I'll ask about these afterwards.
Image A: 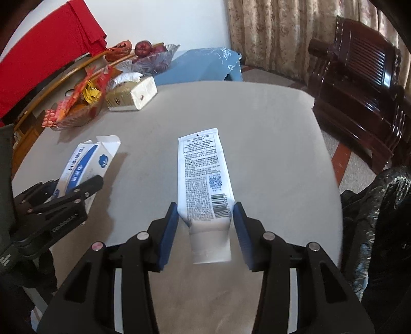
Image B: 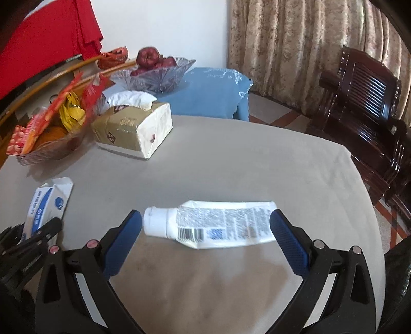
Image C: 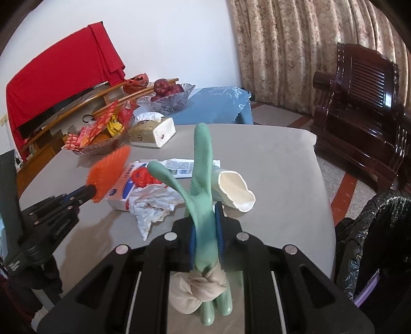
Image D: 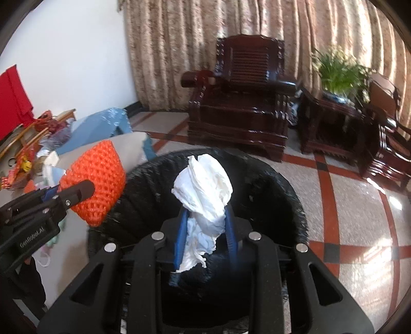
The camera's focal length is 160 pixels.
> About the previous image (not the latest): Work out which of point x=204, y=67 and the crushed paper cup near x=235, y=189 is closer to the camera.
the crushed paper cup near x=235, y=189
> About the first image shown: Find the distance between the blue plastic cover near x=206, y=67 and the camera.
473 mm
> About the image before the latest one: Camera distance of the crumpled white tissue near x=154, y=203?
201 mm
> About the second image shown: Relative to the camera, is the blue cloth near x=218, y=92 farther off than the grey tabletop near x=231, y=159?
yes
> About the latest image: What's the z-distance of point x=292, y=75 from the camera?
1237 mm
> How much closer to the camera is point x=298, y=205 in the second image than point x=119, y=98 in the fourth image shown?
1853 mm
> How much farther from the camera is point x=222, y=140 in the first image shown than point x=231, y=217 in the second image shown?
73 mm
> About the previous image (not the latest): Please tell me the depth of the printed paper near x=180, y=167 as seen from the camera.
302 mm
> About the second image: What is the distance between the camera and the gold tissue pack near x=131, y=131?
182 mm
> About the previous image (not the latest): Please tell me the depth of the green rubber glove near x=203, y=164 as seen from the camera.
131 mm
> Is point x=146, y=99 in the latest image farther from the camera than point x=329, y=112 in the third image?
yes
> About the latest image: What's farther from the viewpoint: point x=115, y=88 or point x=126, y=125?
point x=115, y=88
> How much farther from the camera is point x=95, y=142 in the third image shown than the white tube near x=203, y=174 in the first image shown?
237 mm
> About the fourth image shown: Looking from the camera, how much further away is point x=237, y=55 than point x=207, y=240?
1165 mm
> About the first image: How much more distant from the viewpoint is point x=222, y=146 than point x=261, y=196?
52 mm
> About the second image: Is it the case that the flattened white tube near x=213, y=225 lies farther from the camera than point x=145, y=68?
no
